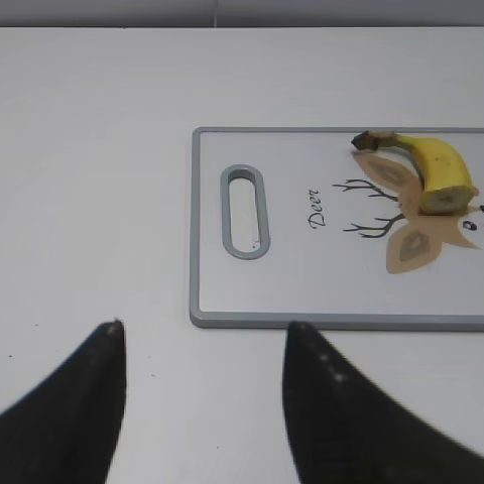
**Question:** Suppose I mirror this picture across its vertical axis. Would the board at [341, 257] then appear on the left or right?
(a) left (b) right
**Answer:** (a) left

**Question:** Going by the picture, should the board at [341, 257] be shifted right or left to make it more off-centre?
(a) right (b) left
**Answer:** (a) right

